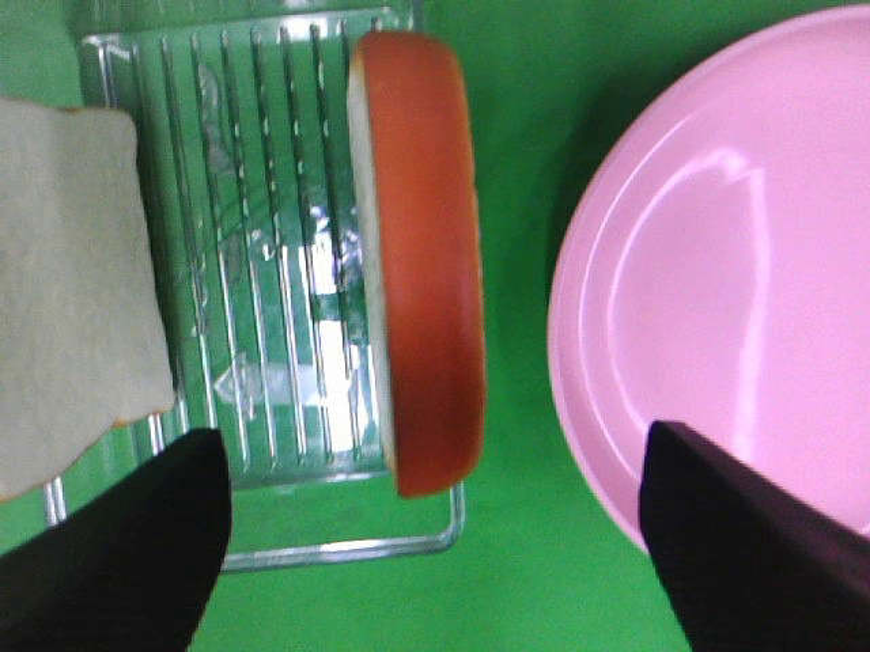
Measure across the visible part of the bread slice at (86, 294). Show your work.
True size ≈ 10.4 cm
Endpoints: (86, 110), (86, 447)
Size in the image = 447 - 110 = 337 px
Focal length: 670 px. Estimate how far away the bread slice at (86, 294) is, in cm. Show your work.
Depth = focal length · true size / size in the image = 670 · 10.4 / 337 = 20.7 cm
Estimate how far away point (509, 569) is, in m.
0.271
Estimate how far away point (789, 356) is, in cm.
25.6
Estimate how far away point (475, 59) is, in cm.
24.6
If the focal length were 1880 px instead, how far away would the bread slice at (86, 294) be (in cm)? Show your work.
Depth = focal length · true size / size in the image = 1880 · 10.4 / 337 = 58.0 cm
